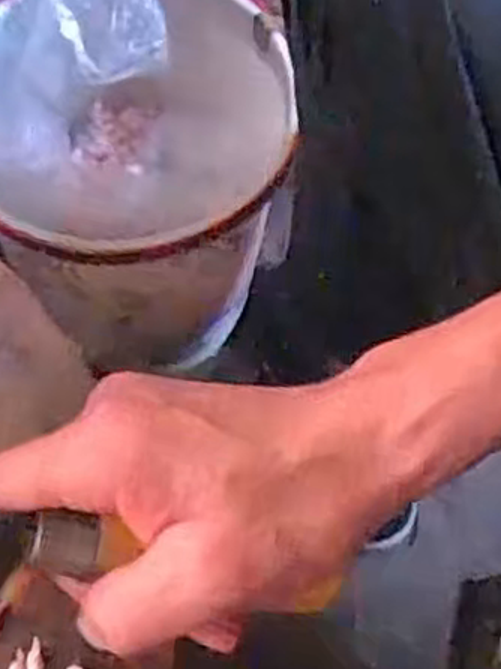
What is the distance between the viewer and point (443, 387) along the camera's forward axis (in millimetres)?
307

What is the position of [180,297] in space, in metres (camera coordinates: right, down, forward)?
(-0.049, -0.026, 0.706)

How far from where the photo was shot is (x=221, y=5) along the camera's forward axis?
704mm

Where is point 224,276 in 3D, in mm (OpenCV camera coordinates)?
(-19, -39, 687)

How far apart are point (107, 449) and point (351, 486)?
6.9cm

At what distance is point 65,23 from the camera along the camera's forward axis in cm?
67.9

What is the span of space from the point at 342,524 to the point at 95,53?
0.496 metres

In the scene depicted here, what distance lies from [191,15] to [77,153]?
14.5 cm

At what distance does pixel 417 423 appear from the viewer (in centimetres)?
30.4

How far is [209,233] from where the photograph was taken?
62.0 cm

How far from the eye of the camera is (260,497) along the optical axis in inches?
11.36

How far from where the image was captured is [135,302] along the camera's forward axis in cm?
71.0

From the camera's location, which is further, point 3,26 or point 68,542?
point 3,26

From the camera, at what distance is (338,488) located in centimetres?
29.5

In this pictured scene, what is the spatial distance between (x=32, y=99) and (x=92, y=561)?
0.569 metres

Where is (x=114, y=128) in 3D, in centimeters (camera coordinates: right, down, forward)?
(-10.9, -16.5, 80.4)

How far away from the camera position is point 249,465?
0.290m

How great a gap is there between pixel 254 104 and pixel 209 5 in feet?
0.251

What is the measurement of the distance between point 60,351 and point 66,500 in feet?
0.581
